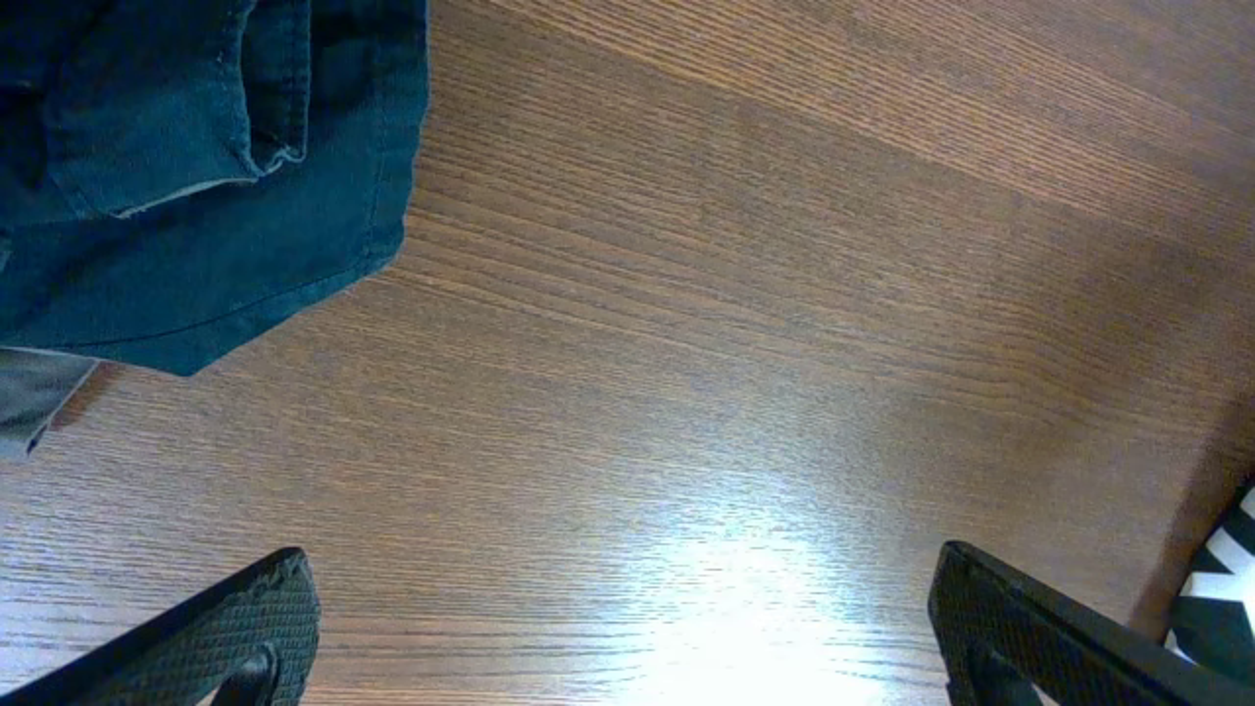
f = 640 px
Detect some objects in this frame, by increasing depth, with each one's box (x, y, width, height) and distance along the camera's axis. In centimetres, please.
dark blue denim garment: [0, 0, 427, 375]; 12.5 cm
gray cloth: [0, 349, 98, 110]; 19.7 cm

